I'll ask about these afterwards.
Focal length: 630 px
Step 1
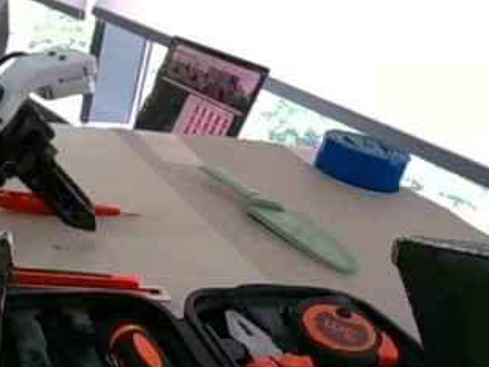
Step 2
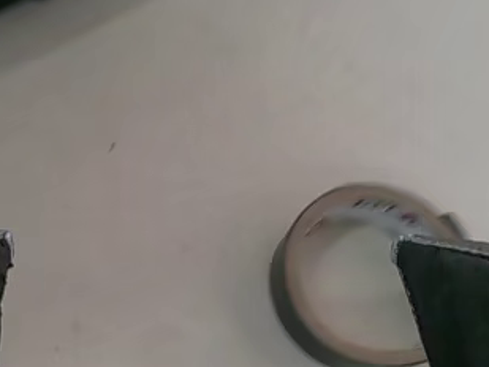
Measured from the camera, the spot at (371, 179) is 0.199 meters away.
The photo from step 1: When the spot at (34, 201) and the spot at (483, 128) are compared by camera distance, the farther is the spot at (483, 128).
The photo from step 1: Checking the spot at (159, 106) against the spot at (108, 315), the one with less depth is the spot at (108, 315).
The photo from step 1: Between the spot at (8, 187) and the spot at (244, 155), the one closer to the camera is the spot at (8, 187).
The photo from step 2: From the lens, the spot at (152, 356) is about 0.164 meters away.
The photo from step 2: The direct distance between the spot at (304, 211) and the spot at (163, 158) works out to 0.045 meters.
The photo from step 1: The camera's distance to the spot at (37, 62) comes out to 0.435 meters.
